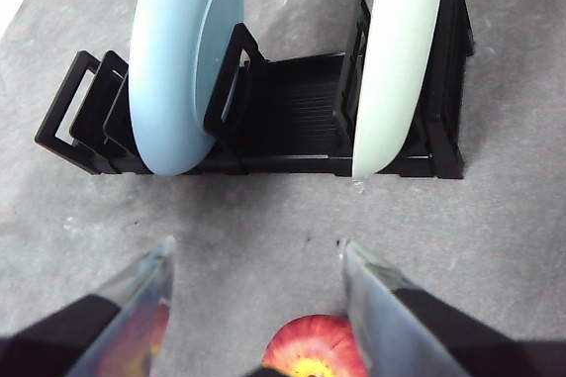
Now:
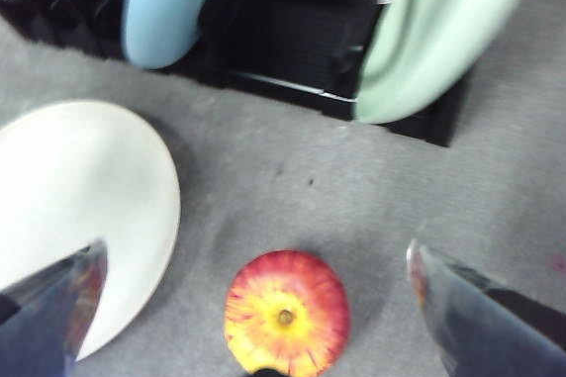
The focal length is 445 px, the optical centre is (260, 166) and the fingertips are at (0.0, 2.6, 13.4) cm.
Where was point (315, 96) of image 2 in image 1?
[324, 161]
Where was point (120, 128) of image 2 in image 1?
[170, 229]
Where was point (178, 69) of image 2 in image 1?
[208, 167]
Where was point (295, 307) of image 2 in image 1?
[321, 371]
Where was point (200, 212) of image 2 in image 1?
[245, 293]
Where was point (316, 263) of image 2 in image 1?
[333, 323]
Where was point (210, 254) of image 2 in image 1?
[259, 333]
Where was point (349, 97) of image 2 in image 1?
[351, 154]
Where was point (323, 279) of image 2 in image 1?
[340, 337]
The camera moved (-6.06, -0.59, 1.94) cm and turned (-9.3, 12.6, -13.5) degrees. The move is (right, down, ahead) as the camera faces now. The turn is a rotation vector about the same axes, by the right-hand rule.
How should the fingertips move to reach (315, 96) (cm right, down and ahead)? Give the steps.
Match in image 1: (324, 161)
Lens distortion: small
Without the rotation = (324, 161) rotated by (9.3, -12.6, 13.5) degrees = (234, 92)
Shift in x = 234 - 315 = -81 px
Pixels from centre = 234 - 260 = -26 px
Depth = (focal length * move right - pixels from centre * move ahead) / shift = (445 * (-6.06) - (-26) * 1.94) / (-81) = (-2696.7 - (-50.44)) / (-81) = -2646.26 / (-81) = 32.7 cm
Right of the camera = (x - centre x) * depth / focal length = (315 - 260) * 32.7 / 445 = 4.0 cm
Down from the camera = (y - centre y) * depth / focal length = (96 - 166) * 32.7 / 445 = -5.1 cm
Offset = (right, down, depth) - fingertips = (4.0, -5.1, 32.7) - (0.0, 2.6, 13.4) = (4.0, -7.7, 19.3) cm
Between the fingers? no
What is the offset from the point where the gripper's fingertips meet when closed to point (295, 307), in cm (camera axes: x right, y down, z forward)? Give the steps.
Match in image 1: (321, 371)
Lens distortion: small
Without the rotation = (321, 371) rotated by (9.3, -12.6, 13.5) degrees = (184, 287)
Shift in x = 184 - 295 = -111 px
Pixels from centre = 184 - 260 = -76 px
Depth = (focal length * move right - pixels from centre * move ahead) / shift = (445 * (-6.06) - (-76) * 1.94) / (-111) = (-2696.7 - (-147.44)) / (-111) = -2549.26 / (-111) = 23.0 cm
Right of the camera = (x - centre x) * depth / focal length = (295 - 260) * 23.0 / 445 = 1.8 cm
Down from the camera = (y - centre y) * depth / focal length = (307 - 166) * 23.0 / 445 = 7.3 cm
Offset = (right, down, depth) - fingertips = (1.8, 7.3, 23.0) - (0.0, 2.6, 13.4) = (1.8, 4.7, 9.6) cm
Between the fingers? no
